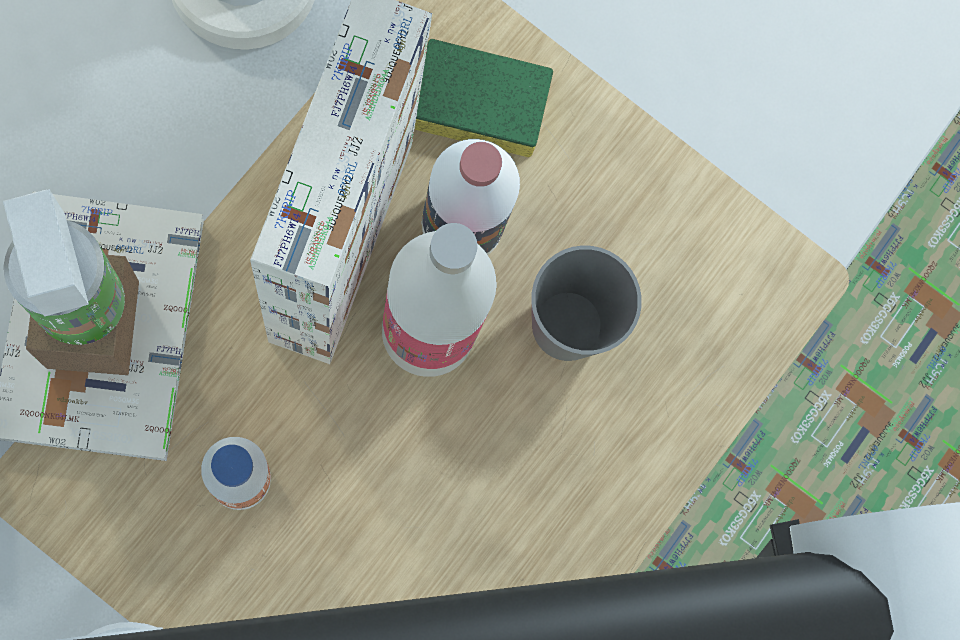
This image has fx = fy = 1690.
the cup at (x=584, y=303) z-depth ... 139 centimetres
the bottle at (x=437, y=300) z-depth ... 115 centimetres
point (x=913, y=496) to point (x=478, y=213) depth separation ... 96 centimetres
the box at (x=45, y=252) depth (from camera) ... 106 centimetres
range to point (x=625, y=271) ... 129 centimetres
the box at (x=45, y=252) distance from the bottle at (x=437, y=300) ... 26 centimetres
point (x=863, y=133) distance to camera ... 144 centimetres
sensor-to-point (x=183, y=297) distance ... 134 centimetres
